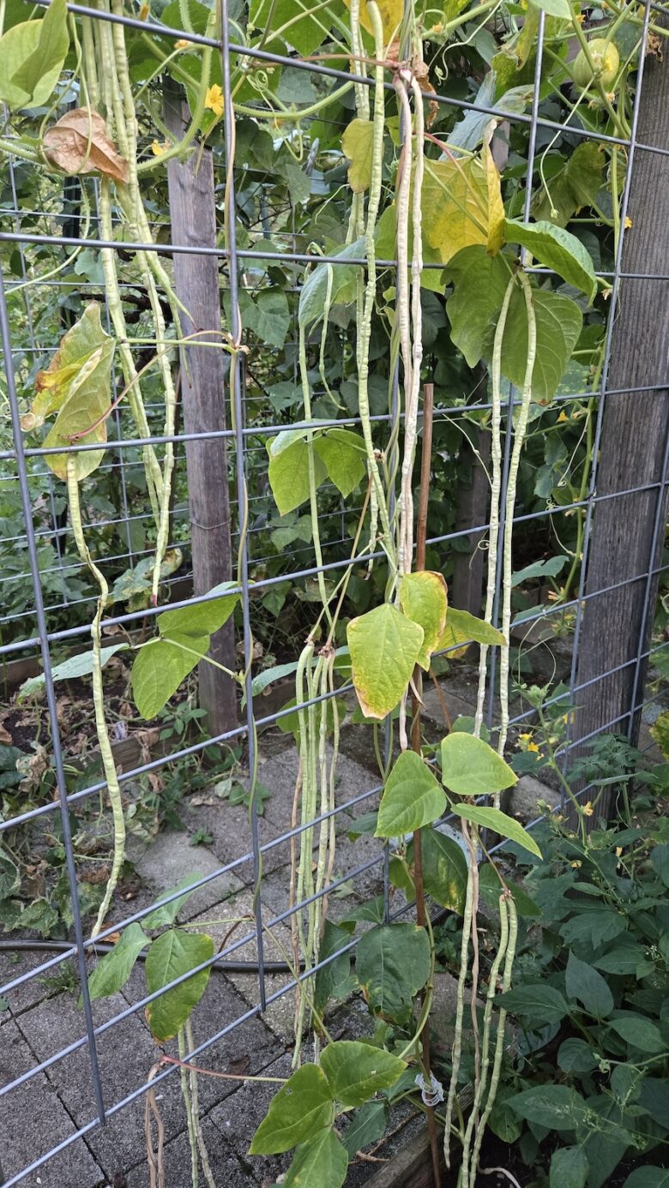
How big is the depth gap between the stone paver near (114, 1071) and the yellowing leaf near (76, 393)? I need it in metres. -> 0.64 m
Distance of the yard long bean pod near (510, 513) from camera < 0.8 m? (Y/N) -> N
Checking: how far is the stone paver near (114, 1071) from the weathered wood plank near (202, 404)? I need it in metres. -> 1.19 m
